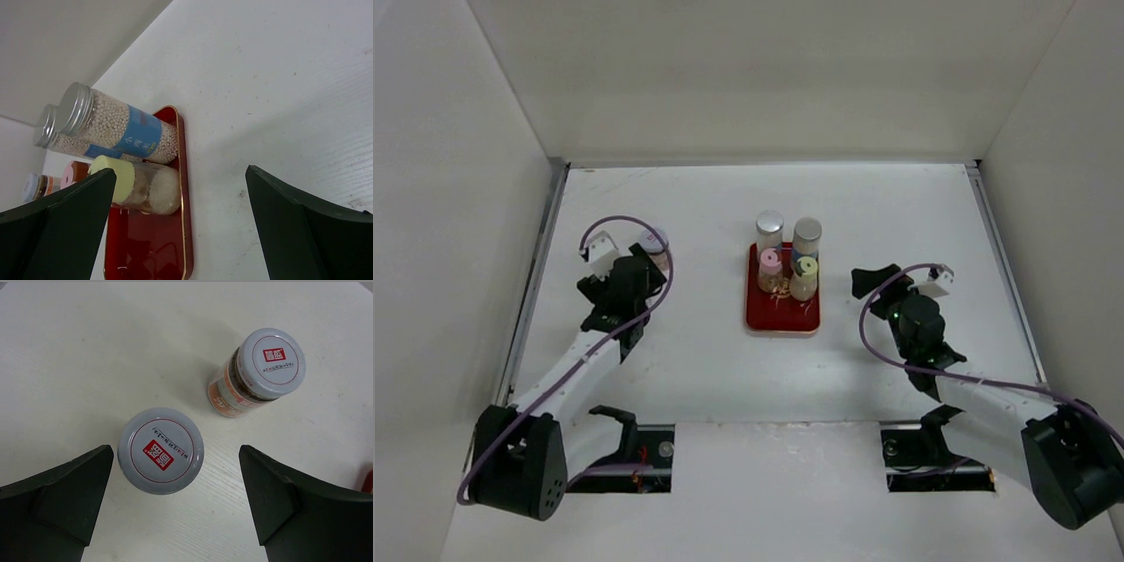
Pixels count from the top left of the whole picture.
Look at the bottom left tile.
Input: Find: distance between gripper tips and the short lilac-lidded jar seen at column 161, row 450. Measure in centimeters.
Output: 1.2
